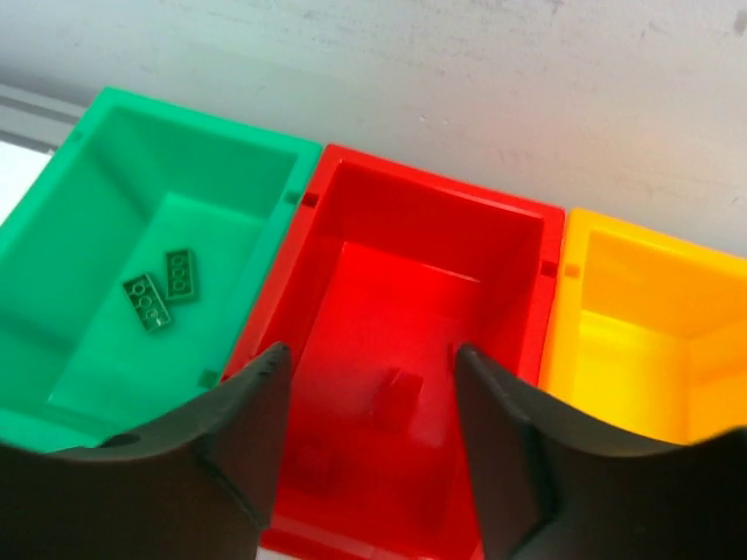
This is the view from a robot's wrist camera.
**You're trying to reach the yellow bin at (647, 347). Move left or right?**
right

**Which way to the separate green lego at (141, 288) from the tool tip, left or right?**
left

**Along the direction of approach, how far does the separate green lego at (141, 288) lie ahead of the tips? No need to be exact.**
9 cm

